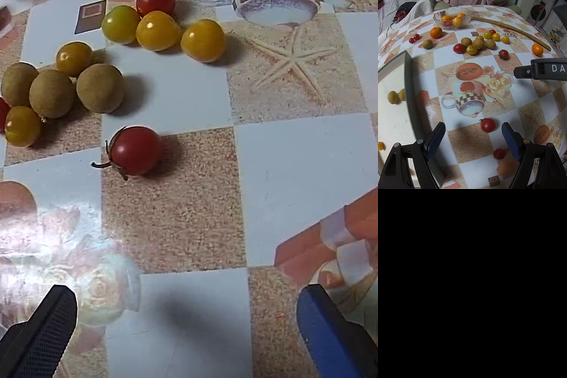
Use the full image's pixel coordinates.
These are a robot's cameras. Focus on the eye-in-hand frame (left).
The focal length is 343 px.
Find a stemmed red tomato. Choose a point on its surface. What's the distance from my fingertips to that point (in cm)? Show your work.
Where the fingertips would meet: pixel (188, 294), depth ≈ 12.9 cm
Stemmed red tomato: pixel (134, 150), depth ≈ 14.1 cm
Forward = object depth - fingertip depth = 14.1 - 12.9 = 1.2 cm
Right of the fingertips ≈ -2.2 cm
Down from the fingertips ≈ -5.7 cm
Total distance = √(forward² + right² + down²) = √(1.2² + (-2.2)² + (-5.7)²) = 6.2 cm
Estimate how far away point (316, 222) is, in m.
0.136
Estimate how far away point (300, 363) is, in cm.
12.5
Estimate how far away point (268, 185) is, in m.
0.144
